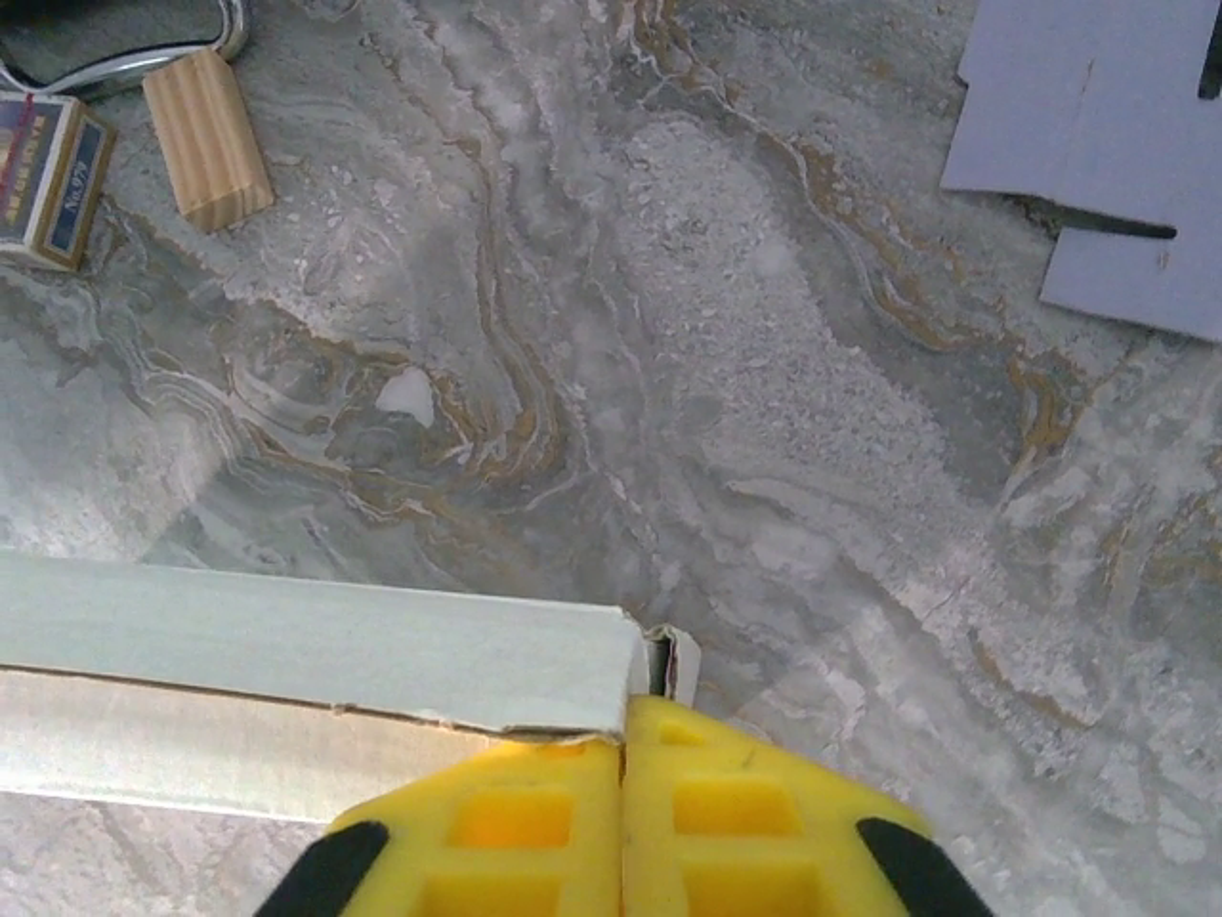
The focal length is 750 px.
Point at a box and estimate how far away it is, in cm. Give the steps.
Pixel: (58, 148)
Endpoints: (57, 98), (57, 268)
Size in the image = 268 - 98 = 170 px
True size ≈ 6.1 cm
Depth = focal length · true size / size in the image = 750 · 6.1 / 170 = 26.9 cm
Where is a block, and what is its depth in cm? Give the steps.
Pixel: (214, 161)
Endpoints: (179, 60), (233, 221)
Size in the image = √((233 - 179)² + (221 - 60)²) = 170 px
True size ≈ 6.2 cm
Depth = focal length · true size / size in the image = 750 · 6.2 / 170 = 27.4 cm
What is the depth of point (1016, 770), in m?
0.206
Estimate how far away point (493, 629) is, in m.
0.095
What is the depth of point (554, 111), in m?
0.259
